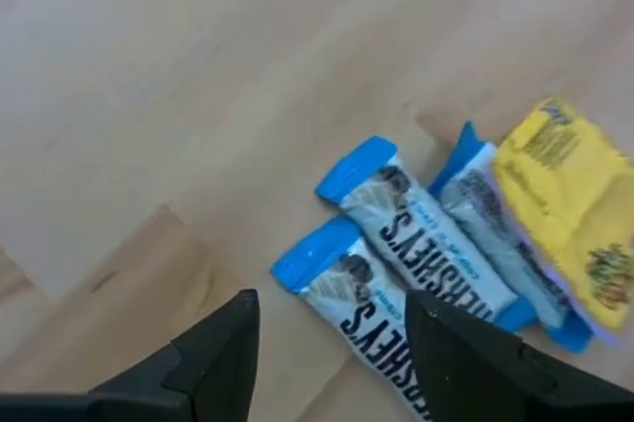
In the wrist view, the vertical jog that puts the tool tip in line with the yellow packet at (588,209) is 1.0 cm up.
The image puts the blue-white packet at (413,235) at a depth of 14.9 cm.
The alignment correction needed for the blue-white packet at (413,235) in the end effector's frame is 3.2 cm to the right and 0.4 cm up.
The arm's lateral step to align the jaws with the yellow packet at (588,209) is 10.3 cm to the right.
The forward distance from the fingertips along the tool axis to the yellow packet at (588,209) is 5.7 cm.
